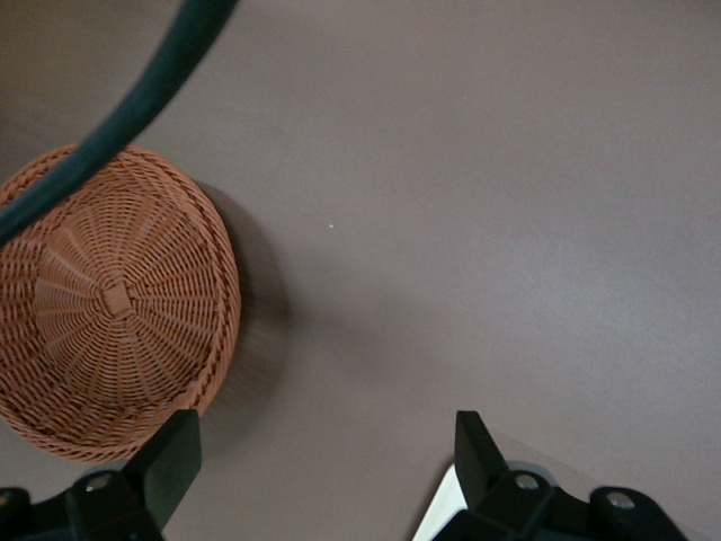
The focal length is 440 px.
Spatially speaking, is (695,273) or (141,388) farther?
(141,388)

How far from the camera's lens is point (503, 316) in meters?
0.380

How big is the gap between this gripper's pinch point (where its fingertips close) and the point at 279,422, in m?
0.275

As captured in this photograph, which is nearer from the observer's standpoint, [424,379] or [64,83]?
[424,379]

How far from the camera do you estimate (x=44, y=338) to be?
0.452 m

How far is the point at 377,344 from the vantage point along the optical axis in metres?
0.400

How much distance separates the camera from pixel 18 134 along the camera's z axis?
1.563 feet

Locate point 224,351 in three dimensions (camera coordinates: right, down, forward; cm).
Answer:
(-11.6, 6.2, 36.3)

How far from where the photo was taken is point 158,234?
425 mm

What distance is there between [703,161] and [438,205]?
214 millimetres

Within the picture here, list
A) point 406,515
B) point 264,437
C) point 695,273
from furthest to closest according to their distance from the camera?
point 264,437
point 406,515
point 695,273

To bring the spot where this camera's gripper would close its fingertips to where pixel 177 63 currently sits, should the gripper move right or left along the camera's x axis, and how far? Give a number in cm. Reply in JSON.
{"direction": "left", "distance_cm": 8.5}

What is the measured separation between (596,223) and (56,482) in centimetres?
59.2

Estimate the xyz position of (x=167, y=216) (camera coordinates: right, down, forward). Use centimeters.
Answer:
(-19.2, -5.8, 42.5)

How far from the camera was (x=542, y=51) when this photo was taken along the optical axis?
37.8cm

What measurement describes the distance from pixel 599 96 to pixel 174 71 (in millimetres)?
334

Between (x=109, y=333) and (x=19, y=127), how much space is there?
25.5 centimetres

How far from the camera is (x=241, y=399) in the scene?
0.423 m

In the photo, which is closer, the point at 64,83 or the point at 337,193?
the point at 337,193

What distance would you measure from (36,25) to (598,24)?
567mm

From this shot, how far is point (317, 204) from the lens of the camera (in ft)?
1.352

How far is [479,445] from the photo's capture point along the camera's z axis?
0.122 meters

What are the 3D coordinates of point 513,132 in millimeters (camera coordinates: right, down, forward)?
(131, -126, 381)

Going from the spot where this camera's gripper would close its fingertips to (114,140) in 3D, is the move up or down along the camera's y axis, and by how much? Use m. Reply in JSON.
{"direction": "up", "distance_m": 0.131}

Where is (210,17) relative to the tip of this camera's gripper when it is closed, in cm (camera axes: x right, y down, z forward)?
(-6.3, -17.9, 5.0)

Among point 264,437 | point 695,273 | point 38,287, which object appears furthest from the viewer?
point 38,287

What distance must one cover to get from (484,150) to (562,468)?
0.923ft
